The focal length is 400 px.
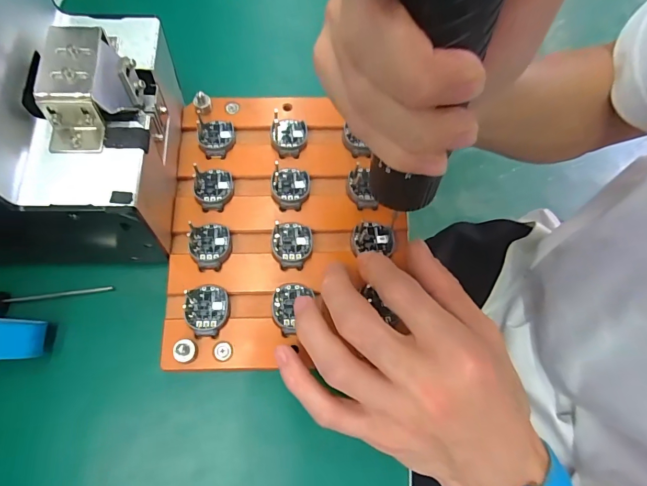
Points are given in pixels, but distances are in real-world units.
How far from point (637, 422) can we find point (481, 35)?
249mm

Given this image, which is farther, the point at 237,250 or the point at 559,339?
the point at 559,339

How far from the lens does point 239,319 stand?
8.89 inches

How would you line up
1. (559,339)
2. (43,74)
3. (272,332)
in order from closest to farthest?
(43,74), (272,332), (559,339)

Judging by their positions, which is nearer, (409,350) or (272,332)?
(409,350)

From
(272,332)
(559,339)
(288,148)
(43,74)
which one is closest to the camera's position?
(43,74)

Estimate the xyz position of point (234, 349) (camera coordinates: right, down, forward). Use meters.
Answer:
(-0.050, 0.059, 0.219)

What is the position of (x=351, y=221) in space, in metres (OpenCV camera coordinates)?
(0.017, -0.013, 0.255)

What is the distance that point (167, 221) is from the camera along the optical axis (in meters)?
0.24

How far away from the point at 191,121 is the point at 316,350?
184 millimetres

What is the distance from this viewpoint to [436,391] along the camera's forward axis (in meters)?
0.18

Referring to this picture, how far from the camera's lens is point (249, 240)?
0.806 feet

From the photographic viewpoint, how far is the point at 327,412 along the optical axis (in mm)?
186

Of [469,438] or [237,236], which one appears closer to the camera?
[469,438]

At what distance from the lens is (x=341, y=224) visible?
25.4cm

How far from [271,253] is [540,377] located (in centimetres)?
26.4

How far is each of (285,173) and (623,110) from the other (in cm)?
23.4

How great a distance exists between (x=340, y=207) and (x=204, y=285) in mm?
97

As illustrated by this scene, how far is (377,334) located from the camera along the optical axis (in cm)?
17.8

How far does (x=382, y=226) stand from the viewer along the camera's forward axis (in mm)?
252

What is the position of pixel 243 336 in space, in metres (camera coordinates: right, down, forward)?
(-0.045, 0.053, 0.222)

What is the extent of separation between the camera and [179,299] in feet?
0.74

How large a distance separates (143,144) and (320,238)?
11.7 cm
